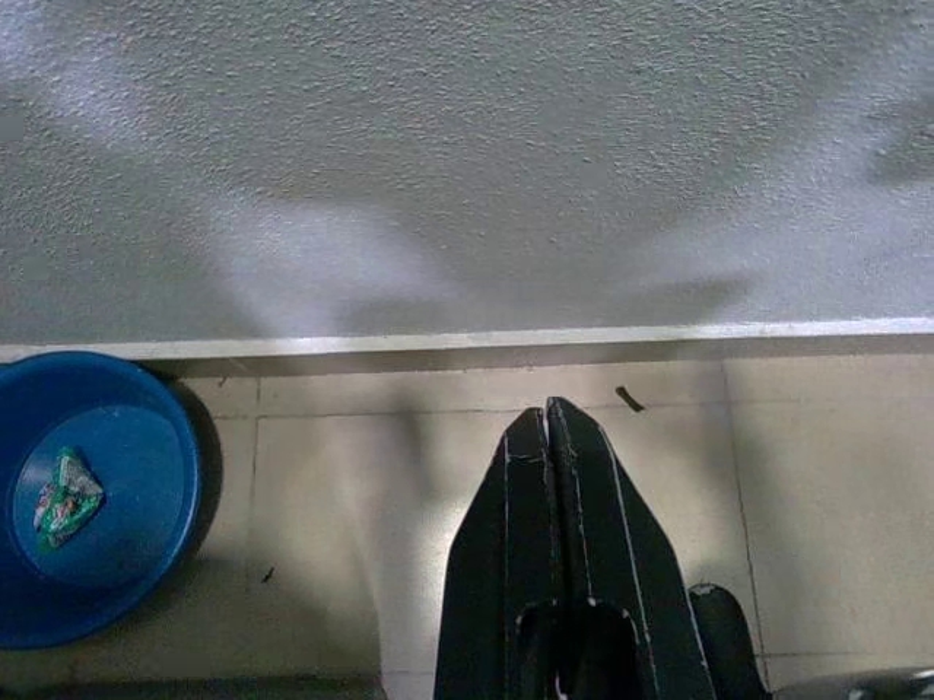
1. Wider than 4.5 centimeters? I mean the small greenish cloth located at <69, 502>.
yes
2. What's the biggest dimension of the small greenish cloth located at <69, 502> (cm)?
10.4 centimeters
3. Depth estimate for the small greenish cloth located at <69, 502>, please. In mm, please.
645 millimeters
